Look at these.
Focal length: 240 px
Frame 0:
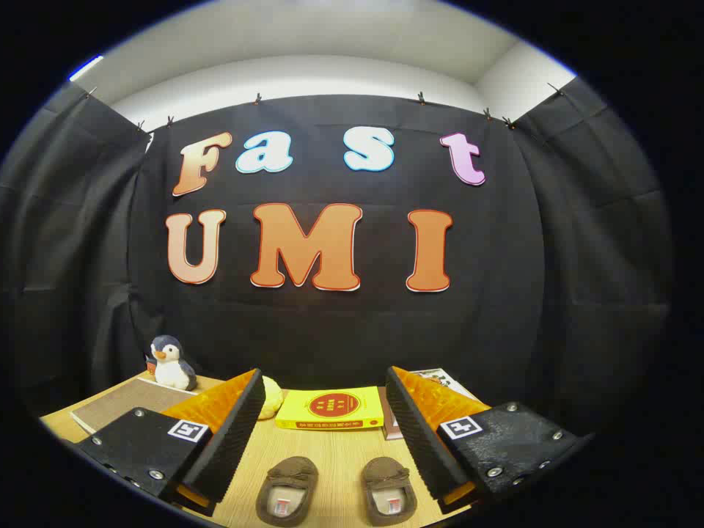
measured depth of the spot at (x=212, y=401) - 85 millimeters
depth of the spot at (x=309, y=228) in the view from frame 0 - 753 millimeters
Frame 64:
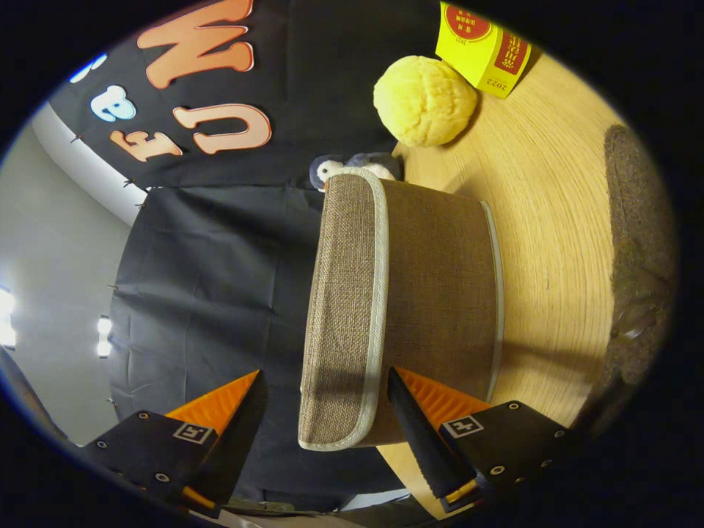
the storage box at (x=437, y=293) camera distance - 175 millimeters
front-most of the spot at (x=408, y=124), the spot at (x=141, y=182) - the spot at (x=408, y=124)
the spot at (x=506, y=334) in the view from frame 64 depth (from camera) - 173 millimeters
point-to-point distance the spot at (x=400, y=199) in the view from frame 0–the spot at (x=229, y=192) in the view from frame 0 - 625 millimeters
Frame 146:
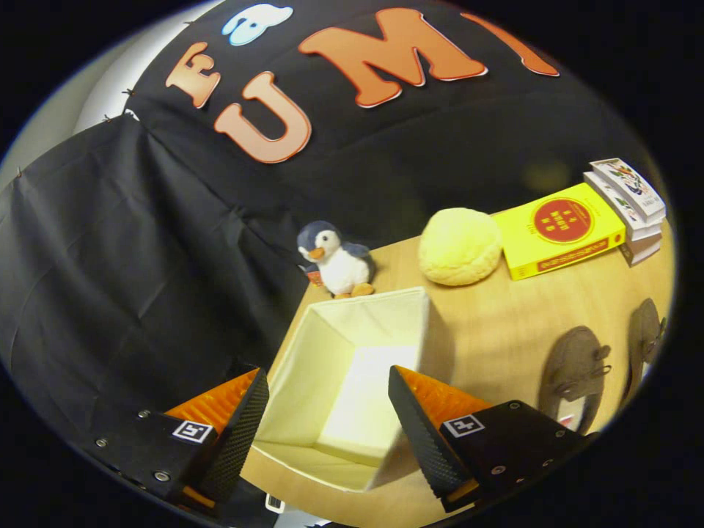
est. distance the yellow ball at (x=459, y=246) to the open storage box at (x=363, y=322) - 203 millimeters
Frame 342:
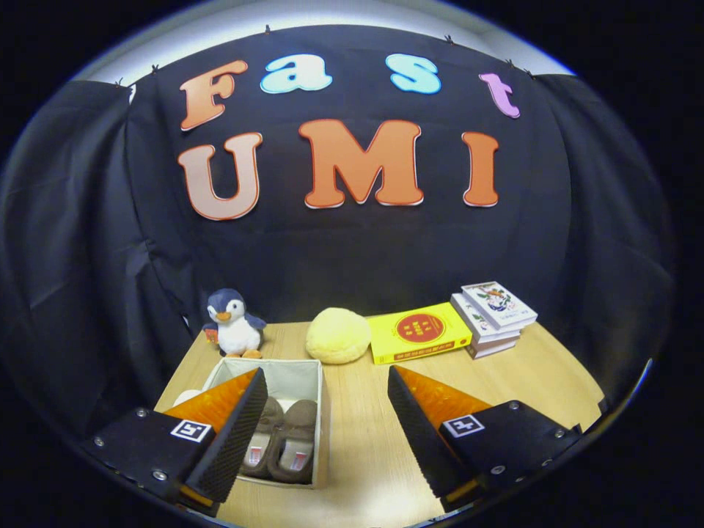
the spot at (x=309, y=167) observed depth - 640 millimeters
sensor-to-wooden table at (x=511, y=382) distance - 408 millimeters
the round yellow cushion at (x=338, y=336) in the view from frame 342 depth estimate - 514 millimeters
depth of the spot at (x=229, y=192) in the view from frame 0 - 784 millimeters
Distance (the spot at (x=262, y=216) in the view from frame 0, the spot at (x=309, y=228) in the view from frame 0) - 170 millimeters
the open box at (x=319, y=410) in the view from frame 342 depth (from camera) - 267 millimeters
